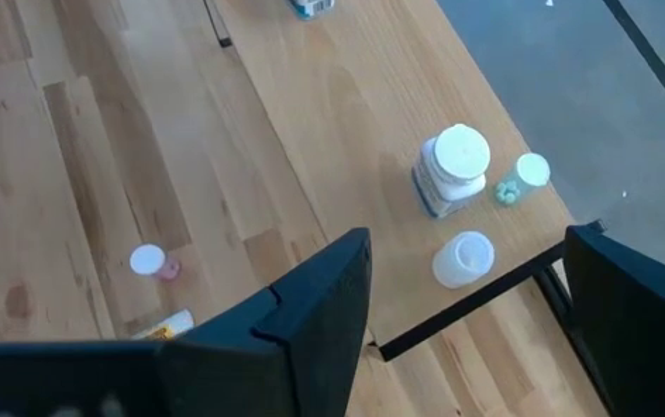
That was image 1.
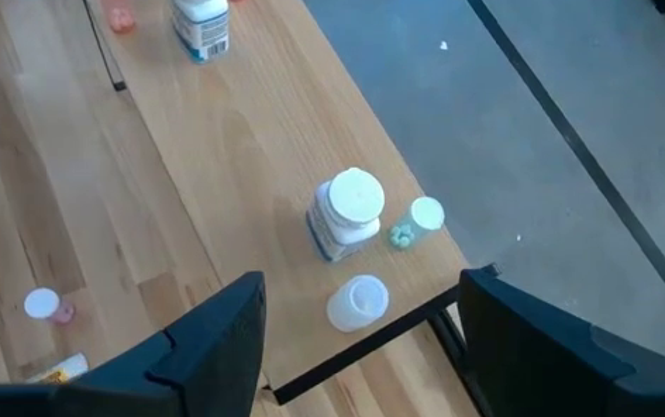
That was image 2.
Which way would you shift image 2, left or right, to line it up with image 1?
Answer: right
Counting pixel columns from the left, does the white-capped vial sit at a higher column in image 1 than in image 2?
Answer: yes
